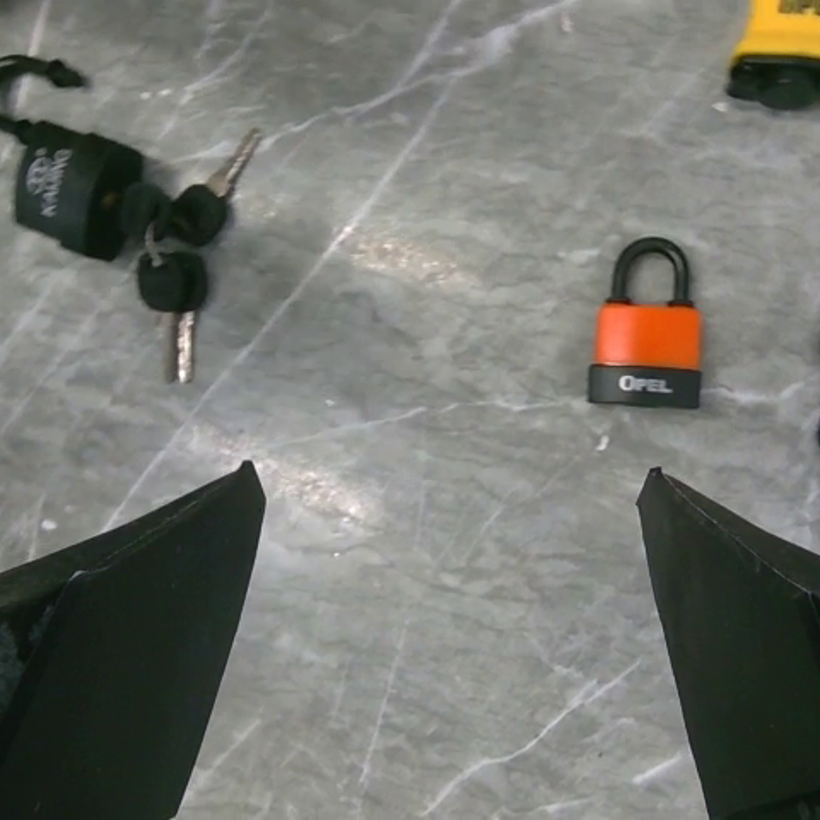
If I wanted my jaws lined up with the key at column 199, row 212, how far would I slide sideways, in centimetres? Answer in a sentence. The left/right gap between the gripper fingers and the key at column 199, row 212 measures 13 centimetres left.
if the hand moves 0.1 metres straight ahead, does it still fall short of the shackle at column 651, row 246 yes
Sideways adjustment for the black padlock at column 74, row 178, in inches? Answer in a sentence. Measured left/right from the fingertips, the black padlock at column 74, row 178 sits 7 inches left.
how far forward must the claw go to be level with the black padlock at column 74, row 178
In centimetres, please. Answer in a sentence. In the pointing direction, the distance still to close between the jaws and the black padlock at column 74, row 178 is 20 centimetres.
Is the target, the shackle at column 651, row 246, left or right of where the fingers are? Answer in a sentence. Horizontally, the shackle at column 651, row 246 is offset from the gripper to the right.
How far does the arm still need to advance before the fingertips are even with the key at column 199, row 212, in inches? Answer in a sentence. The approach depth from the fingertips to the key at column 199, row 212 is about 8 inches.
